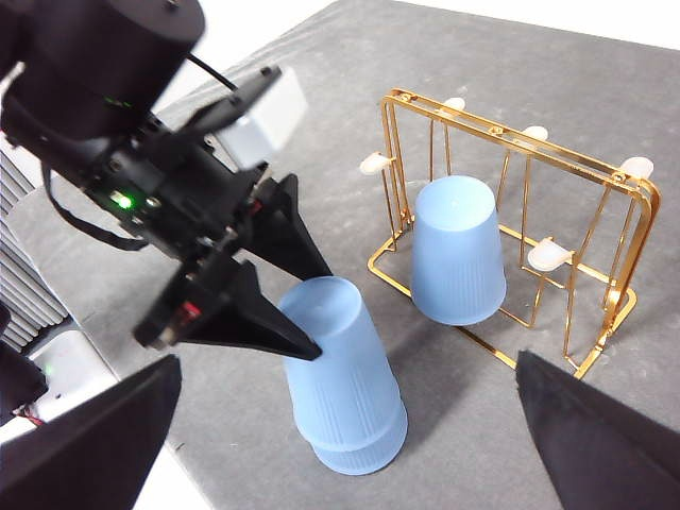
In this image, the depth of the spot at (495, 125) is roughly 0.35 m.
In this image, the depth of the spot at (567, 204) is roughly 0.52 m.
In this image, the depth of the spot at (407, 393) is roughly 0.42 m.
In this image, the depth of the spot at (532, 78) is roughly 0.68 m.
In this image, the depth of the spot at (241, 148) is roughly 0.24 m.
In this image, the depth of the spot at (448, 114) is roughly 0.38 m.
